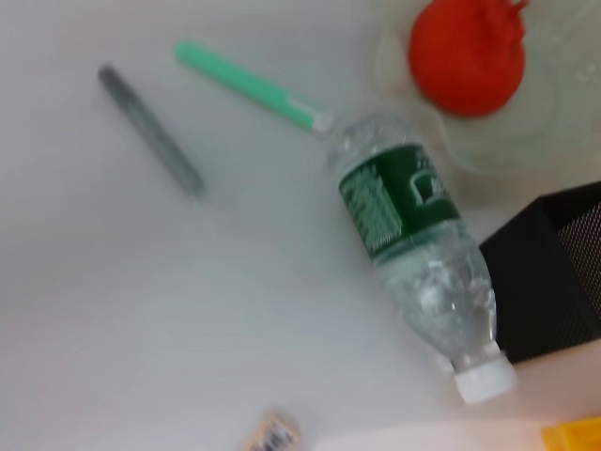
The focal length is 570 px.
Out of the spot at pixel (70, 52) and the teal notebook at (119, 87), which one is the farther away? not found
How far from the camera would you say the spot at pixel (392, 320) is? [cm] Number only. 35.5
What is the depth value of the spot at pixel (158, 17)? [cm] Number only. 42.7
